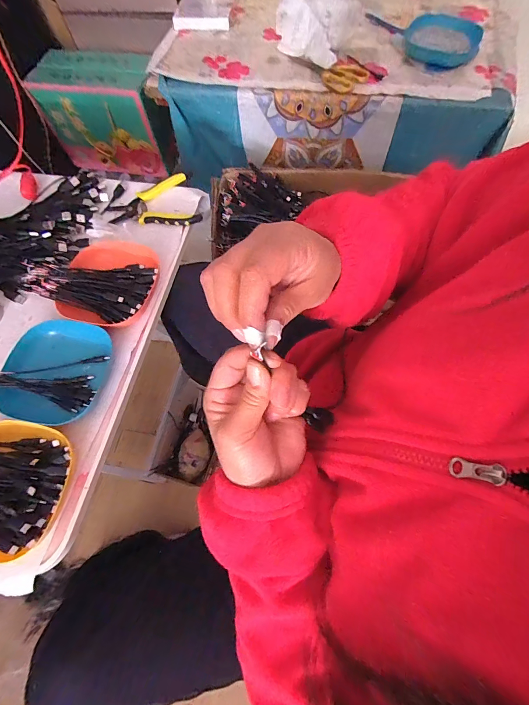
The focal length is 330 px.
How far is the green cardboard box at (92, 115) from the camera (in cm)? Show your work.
Edge pixels: (25, 78), (174, 170)
Physical size ≈ 50.1 cm
Size in the image = √((174 − 25)² + (170 − 78)²) = 175 px
Depth = focal length × physical size ÷ size in the image = 330 × 50.1 ÷ 175 = 94.5 cm
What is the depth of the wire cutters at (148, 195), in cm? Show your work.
Edge pixels: (102, 213), (202, 217)
Physical size ≈ 16.9 cm
Size in the image = √((202 − 102)² + (217 − 213)²) = 100 px
Depth = focal length × physical size ÷ size in the image = 330 × 16.9 ÷ 100 = 55.8 cm
